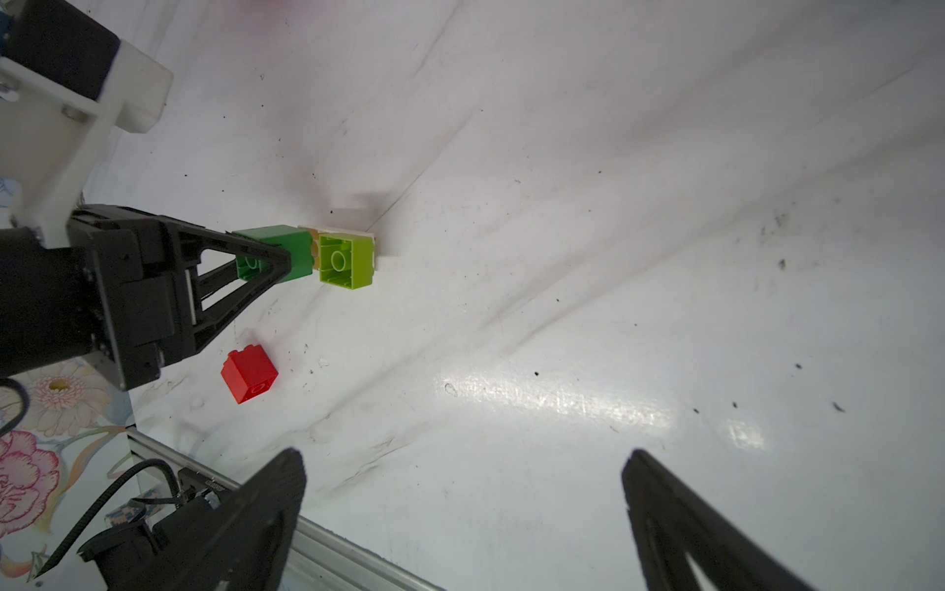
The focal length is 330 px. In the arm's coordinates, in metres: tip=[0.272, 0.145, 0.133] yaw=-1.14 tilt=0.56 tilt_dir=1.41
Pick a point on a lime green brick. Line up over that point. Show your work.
Lime green brick: at (346, 251)
Spot straight below the gripper: (557, 341)
Offset right in the picture: about -0.134 m
Offset up in the picture: about 0.049 m
Picture right, in the arm's axes = (cos(yaw), sin(yaw)) = (cos(-1.14), sin(-1.14)) = (0.418, -0.909)
Picture up, in the arm's axes = (-sin(yaw), cos(yaw)) = (0.909, 0.418)
Move = offset right * picture right + offset up * picture up = -0.134 * (0.418, -0.909) + 0.049 * (0.909, 0.418) = (-0.011, 0.142) m
Target = tip + move = (0.272, 0.145) + (-0.011, 0.142) = (0.261, 0.287) m
Distance to move = sqrt((-0.011)^2 + 0.142^2) = 0.142 m
Lined up before moving (within 0.02 m)? 0.142 >= 0.02, so no
